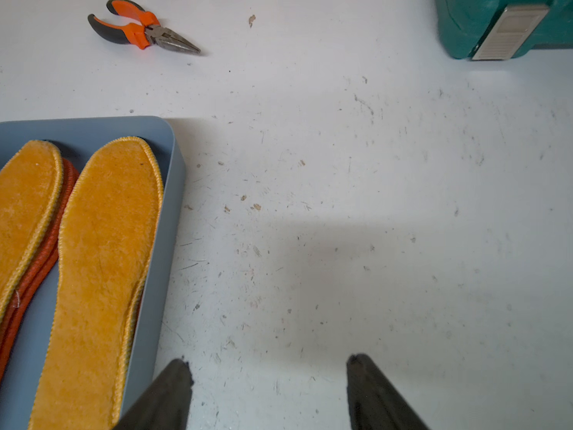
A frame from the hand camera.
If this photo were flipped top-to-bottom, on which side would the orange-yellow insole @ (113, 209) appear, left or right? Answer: left
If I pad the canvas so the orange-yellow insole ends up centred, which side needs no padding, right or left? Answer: right
